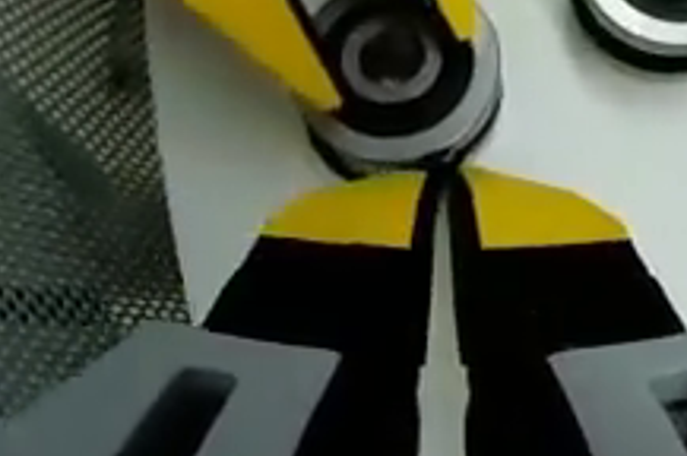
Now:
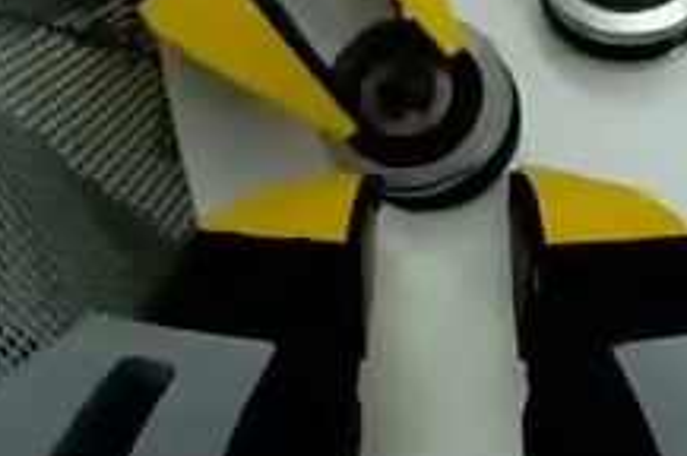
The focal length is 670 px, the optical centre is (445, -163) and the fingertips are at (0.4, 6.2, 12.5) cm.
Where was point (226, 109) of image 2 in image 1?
[204, 56]
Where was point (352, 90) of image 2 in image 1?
[334, 47]
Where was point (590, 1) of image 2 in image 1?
[628, 2]
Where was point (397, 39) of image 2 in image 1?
[390, 1]
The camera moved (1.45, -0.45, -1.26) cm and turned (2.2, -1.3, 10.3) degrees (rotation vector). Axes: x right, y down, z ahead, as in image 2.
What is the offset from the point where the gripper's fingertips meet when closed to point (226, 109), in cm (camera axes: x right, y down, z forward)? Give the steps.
Match in image 1: (204, 56)
Lens distortion: too large to triangulate
Depth by eye: about 15.8 cm
Right of the camera: about -5.7 cm
Down from the camera: about 7.1 cm
Offset = (right, down, depth) - fingertips = (-5.7, 7.1, 15.8) - (0.4, 6.2, 12.5) = (-6.1, 0.9, 3.3) cm
Between the fingers? no
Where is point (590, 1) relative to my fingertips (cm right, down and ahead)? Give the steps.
Match in image 1: (628, 2)
Lens distortion: small
Corrected for the turn = (628, 2) rotated by (-2.2, 1.3, -10.3) degrees = (676, -7)
Disparity in x = 676 - 590 = 86 px
Pixels from centre = 676 - 445 = 231 px
Depth = (focal length * move right - pixels from centre * move ahead) / disparity = (670 * 1.45 - 231 * (-1.26)) / 86 = (971.5 - (-291.06)) / 86 = 1262.56 / 86 = 14.7 cm
Right of the camera: about 3.3 cm
Down from the camera: about 3.7 cm
Offset = (right, down, depth) - fingertips = (3.3, 3.7, 14.7) - (0.4, 6.2, 12.5) = (2.9, -2.5, 2.2) cm
Between the fingers? no
